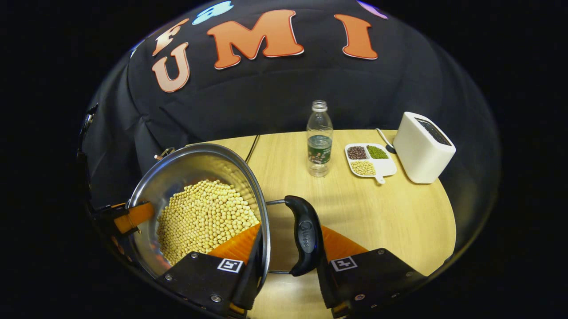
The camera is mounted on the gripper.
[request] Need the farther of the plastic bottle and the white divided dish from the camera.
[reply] The white divided dish.
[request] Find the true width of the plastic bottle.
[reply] 0.057m.
